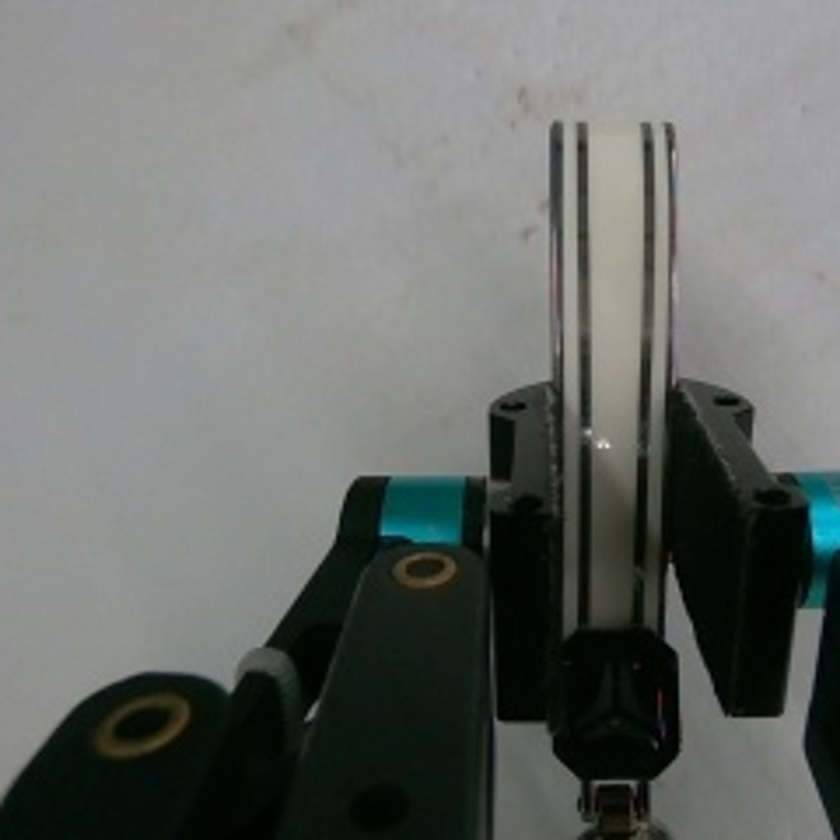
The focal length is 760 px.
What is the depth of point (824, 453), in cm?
13.6
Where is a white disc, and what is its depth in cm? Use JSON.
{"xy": [610, 425], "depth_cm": 9.6}
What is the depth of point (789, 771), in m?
0.117
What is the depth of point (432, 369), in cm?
15.6
